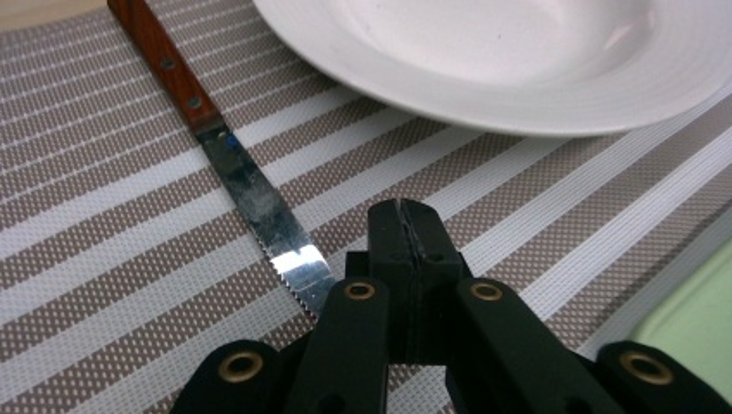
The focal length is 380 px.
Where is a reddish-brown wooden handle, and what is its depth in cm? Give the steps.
Position in the image: (138, 21)
Edge pixels: (152, 70), (179, 52)
Size in the image = √((179 - 152)² + (70 - 52)²) = 32 px
Actual size ≈ 1.4 cm
Distance from the camera = focal length × actual size / size in the image = 380 × 1.4 / 32 = 16.6 cm
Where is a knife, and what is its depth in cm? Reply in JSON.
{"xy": [290, 250], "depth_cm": 12.5}
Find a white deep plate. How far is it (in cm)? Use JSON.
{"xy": [542, 68], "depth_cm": 16.8}
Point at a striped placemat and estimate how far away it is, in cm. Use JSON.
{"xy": [586, 219], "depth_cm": 13.8}
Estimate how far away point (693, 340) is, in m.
0.116
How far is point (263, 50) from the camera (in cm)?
17.6
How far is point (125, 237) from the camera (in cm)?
12.6
